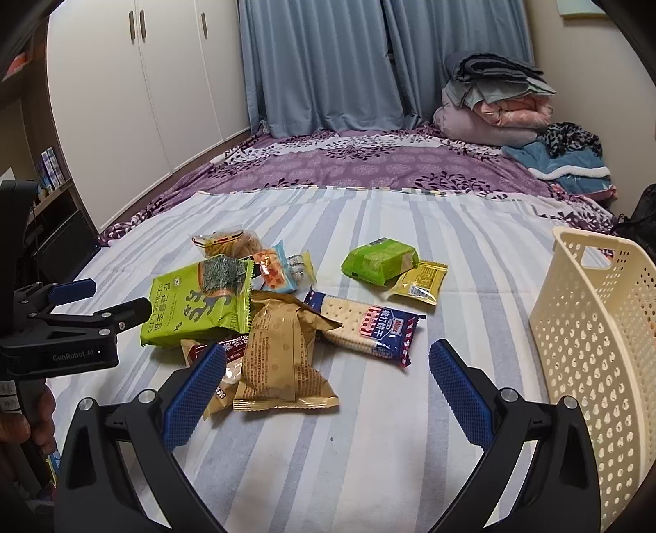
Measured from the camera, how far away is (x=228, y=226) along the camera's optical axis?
1.597 feet

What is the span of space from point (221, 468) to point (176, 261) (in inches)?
14.04

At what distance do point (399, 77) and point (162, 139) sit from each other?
1.258 metres

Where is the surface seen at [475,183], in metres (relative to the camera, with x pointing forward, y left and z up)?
(0.697, -0.492, 0.289)

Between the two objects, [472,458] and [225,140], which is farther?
[225,140]

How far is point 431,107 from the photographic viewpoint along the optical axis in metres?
1.219

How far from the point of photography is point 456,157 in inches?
34.68

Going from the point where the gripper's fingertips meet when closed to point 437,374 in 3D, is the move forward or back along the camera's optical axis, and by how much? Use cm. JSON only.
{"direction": "back", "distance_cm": 3.0}

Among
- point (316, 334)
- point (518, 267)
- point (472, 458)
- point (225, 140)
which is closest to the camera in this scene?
point (472, 458)

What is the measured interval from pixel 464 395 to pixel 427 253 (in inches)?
10.74

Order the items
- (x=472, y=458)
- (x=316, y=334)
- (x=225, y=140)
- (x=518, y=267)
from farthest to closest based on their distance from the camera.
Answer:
(x=225, y=140) → (x=518, y=267) → (x=316, y=334) → (x=472, y=458)

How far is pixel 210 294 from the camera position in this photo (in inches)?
8.44

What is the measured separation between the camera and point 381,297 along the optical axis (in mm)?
272

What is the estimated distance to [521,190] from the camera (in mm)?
632

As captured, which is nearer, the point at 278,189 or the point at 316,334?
the point at 316,334

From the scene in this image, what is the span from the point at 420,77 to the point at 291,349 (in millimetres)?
1599

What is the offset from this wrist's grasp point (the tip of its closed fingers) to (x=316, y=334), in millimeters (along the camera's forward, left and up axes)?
(102, 11, -24)

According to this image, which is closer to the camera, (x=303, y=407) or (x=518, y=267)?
(x=303, y=407)

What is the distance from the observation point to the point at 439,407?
165 mm

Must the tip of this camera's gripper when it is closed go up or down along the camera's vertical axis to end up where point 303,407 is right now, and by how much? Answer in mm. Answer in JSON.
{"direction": "down", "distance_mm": 69}

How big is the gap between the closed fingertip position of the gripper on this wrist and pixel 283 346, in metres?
0.059

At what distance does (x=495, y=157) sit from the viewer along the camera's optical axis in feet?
2.821

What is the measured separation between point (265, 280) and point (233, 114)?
1407 millimetres

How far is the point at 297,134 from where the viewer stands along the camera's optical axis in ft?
4.507

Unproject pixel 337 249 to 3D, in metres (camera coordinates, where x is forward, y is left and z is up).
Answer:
(0.356, -0.015, 0.030)

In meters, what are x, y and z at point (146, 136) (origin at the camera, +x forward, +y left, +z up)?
(0.708, 0.721, 0.535)

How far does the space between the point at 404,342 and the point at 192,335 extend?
0.608 feet
